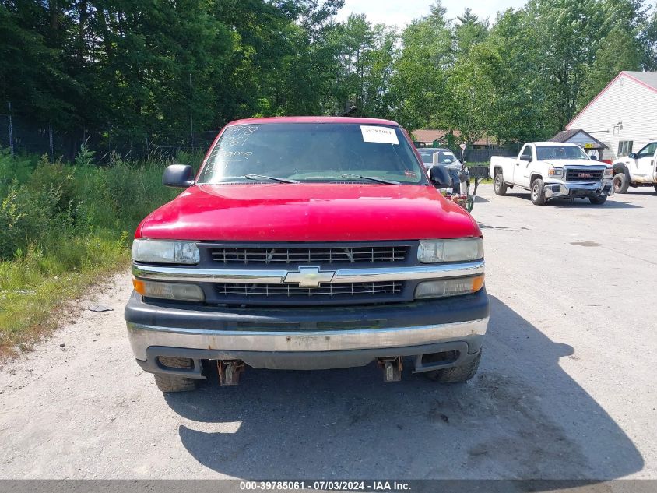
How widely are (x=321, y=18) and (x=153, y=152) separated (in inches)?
1278

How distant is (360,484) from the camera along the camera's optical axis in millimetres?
2629

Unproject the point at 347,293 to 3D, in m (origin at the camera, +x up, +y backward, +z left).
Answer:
(-0.26, -2.90, -0.10)

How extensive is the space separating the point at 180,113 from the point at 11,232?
1661 centimetres

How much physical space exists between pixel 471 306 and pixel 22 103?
17752mm

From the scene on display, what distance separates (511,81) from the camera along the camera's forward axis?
47.4 m

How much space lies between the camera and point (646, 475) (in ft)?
8.78

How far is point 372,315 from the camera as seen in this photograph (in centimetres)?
281

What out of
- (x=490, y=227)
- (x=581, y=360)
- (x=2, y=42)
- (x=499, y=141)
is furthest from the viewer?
(x=499, y=141)

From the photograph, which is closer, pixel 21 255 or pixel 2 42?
pixel 21 255

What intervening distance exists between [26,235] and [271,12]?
1037 inches

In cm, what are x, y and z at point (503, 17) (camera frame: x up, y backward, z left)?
(2386, -5511, -1823)

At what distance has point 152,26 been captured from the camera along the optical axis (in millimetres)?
20506

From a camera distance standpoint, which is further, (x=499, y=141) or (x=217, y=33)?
(x=499, y=141)

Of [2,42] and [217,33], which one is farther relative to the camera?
[217,33]

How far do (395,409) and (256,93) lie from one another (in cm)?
2834

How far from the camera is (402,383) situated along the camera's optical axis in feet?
12.4

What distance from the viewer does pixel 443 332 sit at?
2890 mm

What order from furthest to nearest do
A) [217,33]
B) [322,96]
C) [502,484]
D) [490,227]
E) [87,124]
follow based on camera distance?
1. [322,96]
2. [217,33]
3. [87,124]
4. [490,227]
5. [502,484]

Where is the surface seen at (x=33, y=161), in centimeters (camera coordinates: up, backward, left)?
(222, -1387, 773)

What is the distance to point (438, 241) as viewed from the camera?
117 inches

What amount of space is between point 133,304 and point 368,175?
1.97m

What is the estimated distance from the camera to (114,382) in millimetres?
3851
